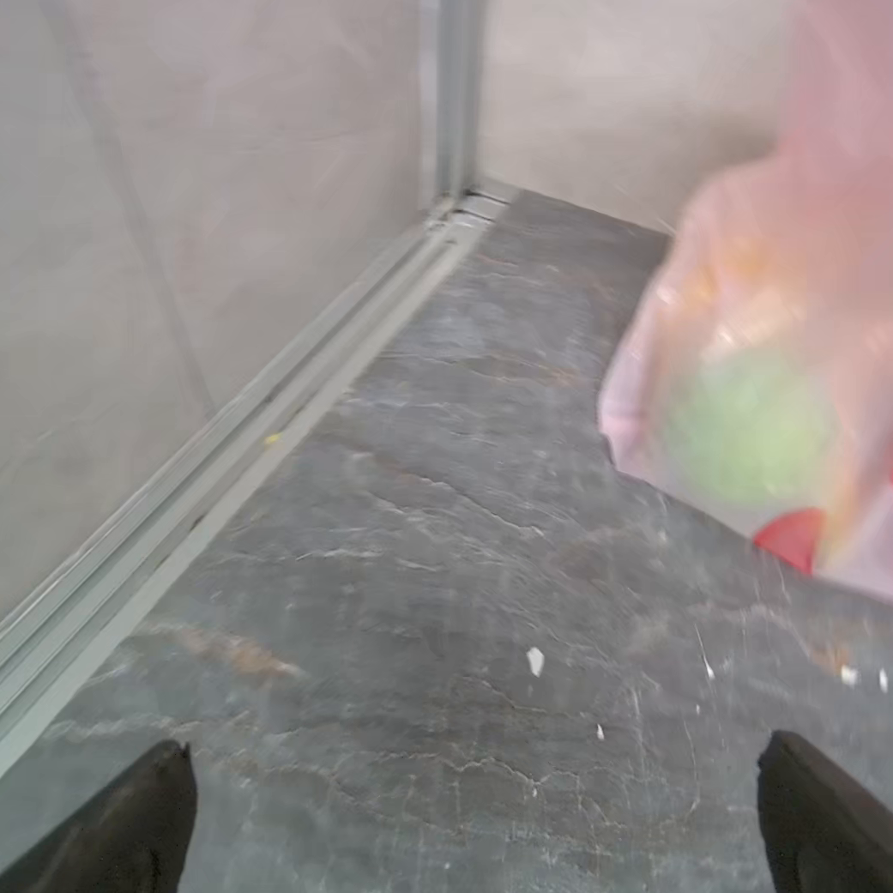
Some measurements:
1. remaining end effector advance to the bumpy green ball at (750, 436)? No need to be exact.
Approx. 155 millimeters.
2. In image terms, is the bumpy green ball at (750, 436) left of the end effector?
No.
